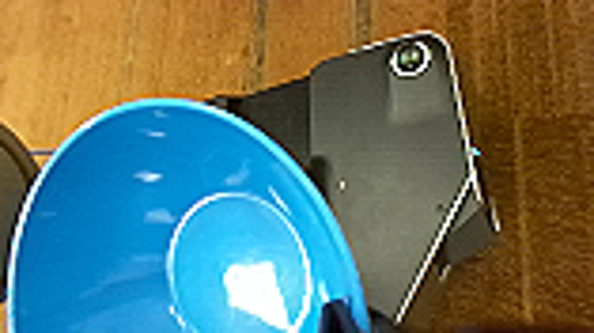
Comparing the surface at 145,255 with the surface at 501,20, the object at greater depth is the surface at 501,20.
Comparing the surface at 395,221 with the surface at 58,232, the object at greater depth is the surface at 395,221.
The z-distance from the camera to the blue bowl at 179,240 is 198 mm.
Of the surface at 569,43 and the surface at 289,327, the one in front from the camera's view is the surface at 289,327.
